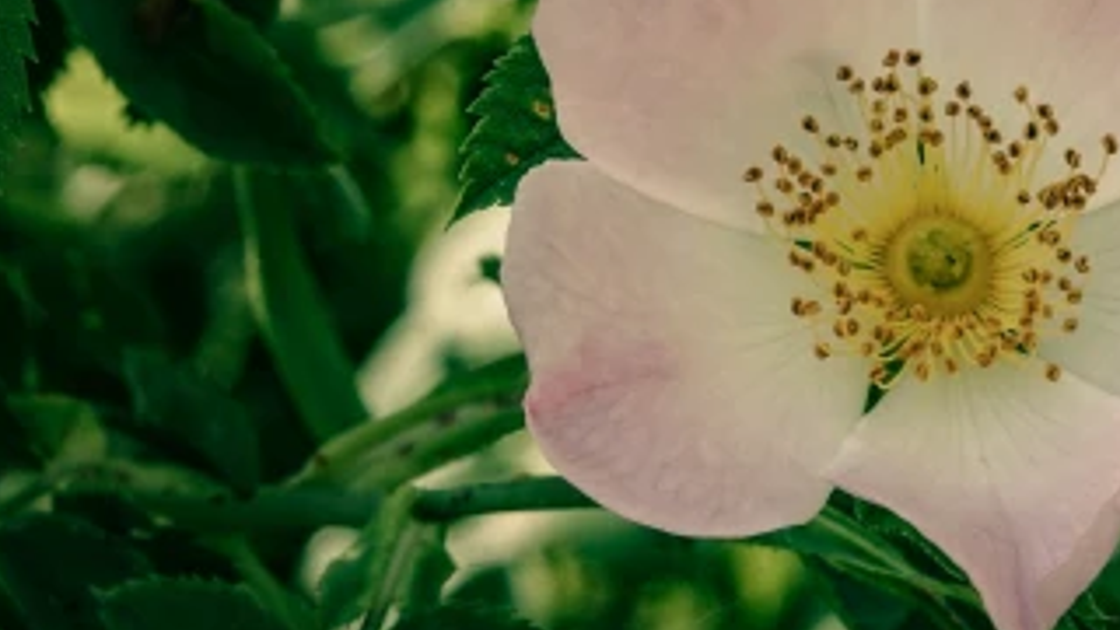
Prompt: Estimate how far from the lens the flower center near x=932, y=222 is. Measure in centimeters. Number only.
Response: 24.7

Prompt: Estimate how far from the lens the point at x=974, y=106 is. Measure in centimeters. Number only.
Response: 24.1

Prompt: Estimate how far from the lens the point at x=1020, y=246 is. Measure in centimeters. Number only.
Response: 24.3

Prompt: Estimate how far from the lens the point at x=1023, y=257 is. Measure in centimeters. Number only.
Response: 24.4

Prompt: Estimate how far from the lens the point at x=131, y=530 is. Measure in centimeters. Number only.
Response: 26.3

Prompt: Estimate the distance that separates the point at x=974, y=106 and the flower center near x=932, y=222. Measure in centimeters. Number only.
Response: 0.9

